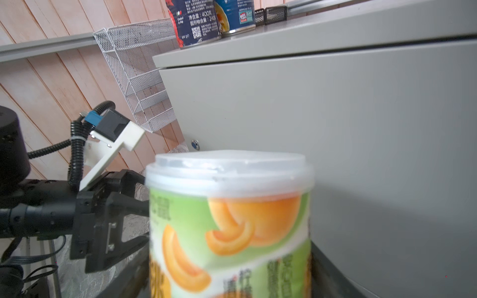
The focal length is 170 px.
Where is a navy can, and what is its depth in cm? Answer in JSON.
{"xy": [192, 15], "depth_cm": 23.1}
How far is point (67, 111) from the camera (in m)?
0.515
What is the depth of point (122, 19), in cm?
55.6
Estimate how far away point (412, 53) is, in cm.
10.9
